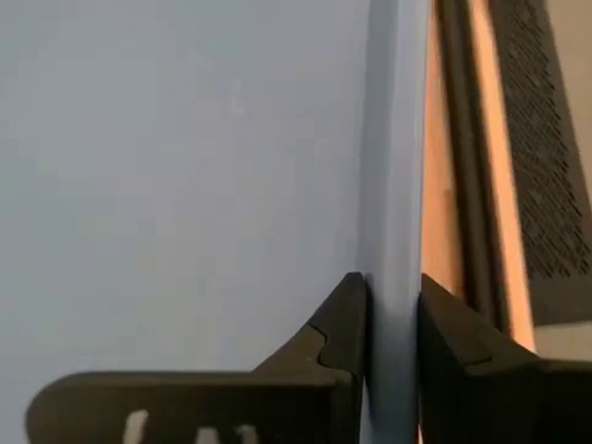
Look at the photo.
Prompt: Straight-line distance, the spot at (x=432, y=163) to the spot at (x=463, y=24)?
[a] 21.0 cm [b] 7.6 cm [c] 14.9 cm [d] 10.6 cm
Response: d

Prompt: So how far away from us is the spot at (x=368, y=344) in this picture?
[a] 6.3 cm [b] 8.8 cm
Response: b

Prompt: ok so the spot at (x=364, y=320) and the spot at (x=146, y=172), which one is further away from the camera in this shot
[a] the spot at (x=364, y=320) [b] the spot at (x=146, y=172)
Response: b

